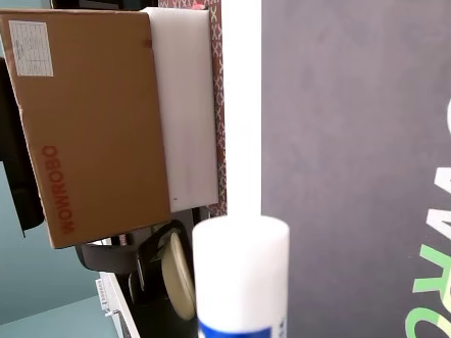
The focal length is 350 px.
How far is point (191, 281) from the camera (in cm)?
195.0
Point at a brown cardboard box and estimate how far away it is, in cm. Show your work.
Location: (82, 69)
Edges: (69, 10), (125, 231)
Size in pixels = √((125 − 69)² + (231 − 10)²) = 228 px
True size ≈ 41.3 cm
Depth = focal length × true size / size in pixels = 350 × 41.3 / 228 = 63.4 cm
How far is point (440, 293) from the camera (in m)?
0.21
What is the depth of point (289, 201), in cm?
32.2
